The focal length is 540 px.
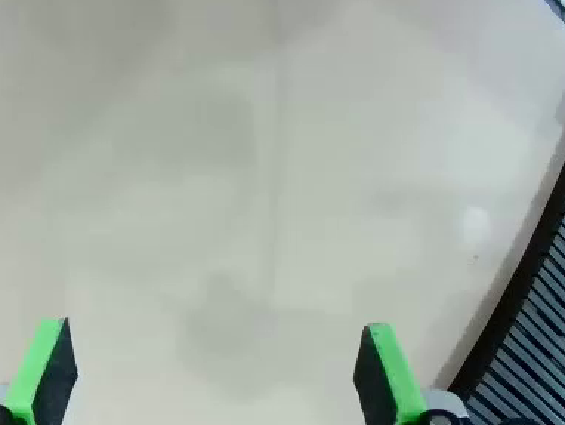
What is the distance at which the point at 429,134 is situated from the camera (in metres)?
0.310

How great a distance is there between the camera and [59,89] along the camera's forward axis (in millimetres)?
250

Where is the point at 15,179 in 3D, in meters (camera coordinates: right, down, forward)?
(-0.132, -0.016, 0.240)

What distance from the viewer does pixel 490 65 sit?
1.089ft

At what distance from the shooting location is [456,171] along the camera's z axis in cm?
31.3

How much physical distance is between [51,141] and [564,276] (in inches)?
12.27

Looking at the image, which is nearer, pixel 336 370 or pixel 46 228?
pixel 46 228

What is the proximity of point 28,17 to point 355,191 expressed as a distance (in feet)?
0.669

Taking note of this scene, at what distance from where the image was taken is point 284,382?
0.270 m

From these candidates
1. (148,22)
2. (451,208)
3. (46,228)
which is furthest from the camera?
(451,208)

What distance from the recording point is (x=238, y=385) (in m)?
0.262

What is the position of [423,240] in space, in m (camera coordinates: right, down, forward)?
(0.082, 0.017, 0.301)

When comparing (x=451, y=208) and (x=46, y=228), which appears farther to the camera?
(x=451, y=208)

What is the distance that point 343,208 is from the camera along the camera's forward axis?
28.9cm

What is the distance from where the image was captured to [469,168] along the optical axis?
31.6 centimetres

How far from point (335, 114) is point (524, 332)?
0.562 ft

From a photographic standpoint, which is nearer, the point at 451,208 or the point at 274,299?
the point at 274,299

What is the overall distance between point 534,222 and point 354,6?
0.182 meters

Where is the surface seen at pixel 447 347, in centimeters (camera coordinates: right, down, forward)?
(9.9, 8.0, 30.0)

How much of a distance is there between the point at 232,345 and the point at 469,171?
0.177 meters

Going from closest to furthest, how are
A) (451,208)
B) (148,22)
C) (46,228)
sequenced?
(46,228)
(148,22)
(451,208)

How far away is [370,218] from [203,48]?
13.1 centimetres

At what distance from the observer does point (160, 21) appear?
0.270m
